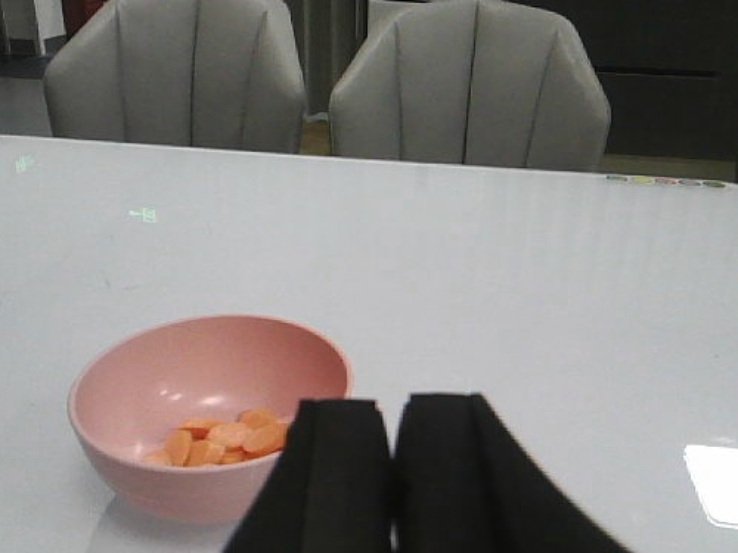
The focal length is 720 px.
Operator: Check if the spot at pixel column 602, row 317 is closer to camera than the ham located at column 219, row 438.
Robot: no
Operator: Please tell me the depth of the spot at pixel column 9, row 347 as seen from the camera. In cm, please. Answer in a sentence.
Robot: Along the camera's viewing axis, the spot at pixel column 9, row 347 is 49.5 cm out.
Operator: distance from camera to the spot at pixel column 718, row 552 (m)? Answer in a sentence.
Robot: From the viewpoint of this photo, the spot at pixel column 718, row 552 is 0.350 m away.
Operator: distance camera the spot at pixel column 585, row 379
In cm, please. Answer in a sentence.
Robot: In this image, the depth of the spot at pixel column 585, row 379 is roughly 48.1 cm.
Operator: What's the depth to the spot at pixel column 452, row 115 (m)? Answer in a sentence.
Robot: In camera coordinates, the spot at pixel column 452, row 115 has a depth of 1.308 m.
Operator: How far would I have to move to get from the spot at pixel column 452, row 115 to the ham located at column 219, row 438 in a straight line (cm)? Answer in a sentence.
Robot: The Euclidean distance from the spot at pixel column 452, row 115 to the ham located at column 219, row 438 measures 102.0 cm.
